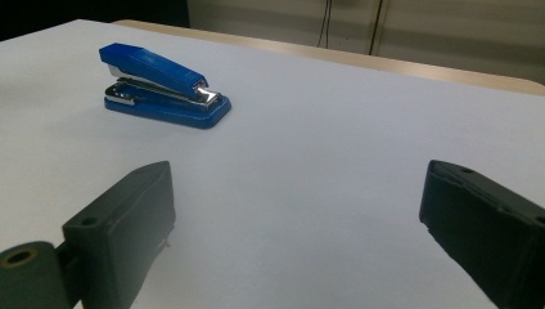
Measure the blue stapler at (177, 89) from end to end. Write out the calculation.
True span ≈ 12.5 cm
Edge pixels: (116, 76), (229, 101)
Span in the image = √((229 − 116)² + (101 − 76)²) = 116 px
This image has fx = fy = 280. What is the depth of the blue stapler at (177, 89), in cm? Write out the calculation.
Depth = focal length × true span / span in the image = 280 × 12.5 / 116 = 30.2 cm
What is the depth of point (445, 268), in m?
0.157
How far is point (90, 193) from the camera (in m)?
0.205
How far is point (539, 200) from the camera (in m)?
0.191
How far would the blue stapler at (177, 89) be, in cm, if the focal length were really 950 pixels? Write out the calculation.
Depth = focal length × true span / span in the image = 950 × 12.5 / 116 = 102.4 cm
